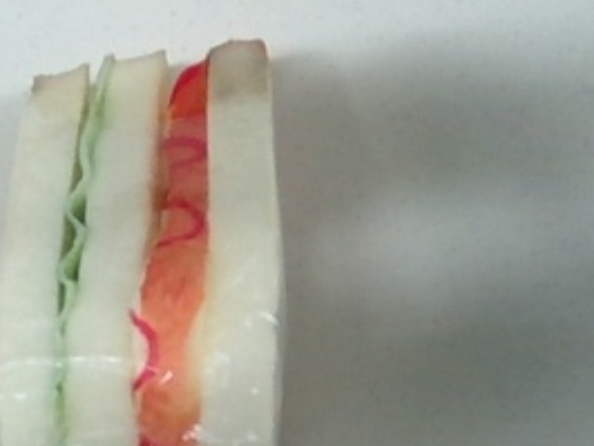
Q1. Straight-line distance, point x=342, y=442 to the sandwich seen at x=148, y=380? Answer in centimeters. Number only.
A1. 9.5

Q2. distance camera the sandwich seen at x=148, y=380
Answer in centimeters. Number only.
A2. 13.9

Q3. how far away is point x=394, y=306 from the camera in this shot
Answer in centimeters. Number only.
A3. 21.3

